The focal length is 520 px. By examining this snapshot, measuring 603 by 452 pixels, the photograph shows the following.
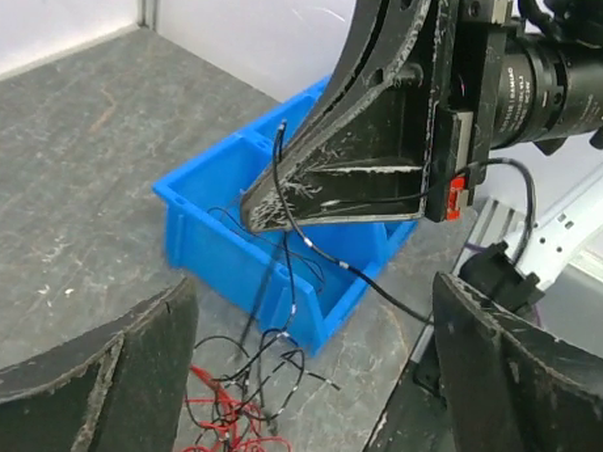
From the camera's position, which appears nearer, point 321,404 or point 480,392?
point 480,392

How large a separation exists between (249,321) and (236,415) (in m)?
0.11

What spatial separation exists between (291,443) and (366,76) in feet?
1.32

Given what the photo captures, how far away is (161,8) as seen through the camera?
98.7 cm

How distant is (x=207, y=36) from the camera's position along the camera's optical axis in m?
0.97

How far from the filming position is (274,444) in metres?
0.50

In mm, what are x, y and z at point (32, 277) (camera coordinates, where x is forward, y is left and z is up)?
(563, 290, -55)

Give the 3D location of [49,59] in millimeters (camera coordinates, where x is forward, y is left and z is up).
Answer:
(831, 404, 267)

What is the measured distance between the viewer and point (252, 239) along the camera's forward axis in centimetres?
65.9

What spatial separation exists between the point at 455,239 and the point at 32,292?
0.56 m

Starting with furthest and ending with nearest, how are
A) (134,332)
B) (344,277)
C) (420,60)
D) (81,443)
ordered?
1. (344,277)
2. (420,60)
3. (134,332)
4. (81,443)

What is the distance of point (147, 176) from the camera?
0.71 meters

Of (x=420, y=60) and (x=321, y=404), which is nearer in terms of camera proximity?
(x=420, y=60)

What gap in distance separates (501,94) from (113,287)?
479mm

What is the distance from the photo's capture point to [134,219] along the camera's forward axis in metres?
0.65

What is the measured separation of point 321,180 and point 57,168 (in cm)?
56.4

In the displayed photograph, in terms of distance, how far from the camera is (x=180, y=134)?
0.78 metres

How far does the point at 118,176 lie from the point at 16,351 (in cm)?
27.0

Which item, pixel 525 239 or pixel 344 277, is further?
pixel 344 277

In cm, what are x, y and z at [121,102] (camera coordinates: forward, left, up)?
(80.2, 27.8, 19.0)

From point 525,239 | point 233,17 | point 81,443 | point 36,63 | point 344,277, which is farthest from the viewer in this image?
point 233,17

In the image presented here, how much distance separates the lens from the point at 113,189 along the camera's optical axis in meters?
0.68

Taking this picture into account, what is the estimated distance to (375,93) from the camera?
0.21m
